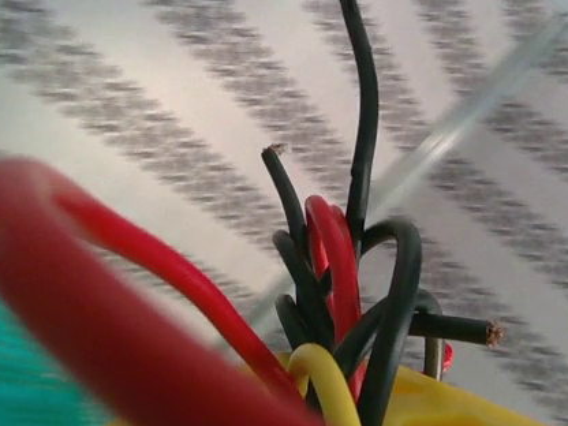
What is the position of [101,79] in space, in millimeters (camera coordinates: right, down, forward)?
(-183, -134, 549)

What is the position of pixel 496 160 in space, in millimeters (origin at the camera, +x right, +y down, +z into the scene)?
(343, -85, 841)

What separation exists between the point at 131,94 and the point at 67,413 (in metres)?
0.413

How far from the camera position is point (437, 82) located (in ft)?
2.716

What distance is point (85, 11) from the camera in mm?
499

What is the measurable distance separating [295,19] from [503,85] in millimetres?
429

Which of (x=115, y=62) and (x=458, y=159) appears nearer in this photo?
(x=115, y=62)

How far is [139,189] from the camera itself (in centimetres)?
65.6

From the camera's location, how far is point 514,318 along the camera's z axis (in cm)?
74.0

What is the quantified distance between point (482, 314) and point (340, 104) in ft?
1.198

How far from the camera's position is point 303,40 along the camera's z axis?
2.126 feet

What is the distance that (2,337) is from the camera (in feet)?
2.026

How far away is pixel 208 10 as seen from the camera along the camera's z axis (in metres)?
0.560

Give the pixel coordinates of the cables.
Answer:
(365,118)

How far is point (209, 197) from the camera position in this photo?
725 millimetres

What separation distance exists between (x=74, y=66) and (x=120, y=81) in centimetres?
4.9

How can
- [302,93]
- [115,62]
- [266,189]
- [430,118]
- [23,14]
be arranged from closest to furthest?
1. [23,14]
2. [115,62]
3. [302,93]
4. [266,189]
5. [430,118]

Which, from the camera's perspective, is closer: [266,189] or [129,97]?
[129,97]
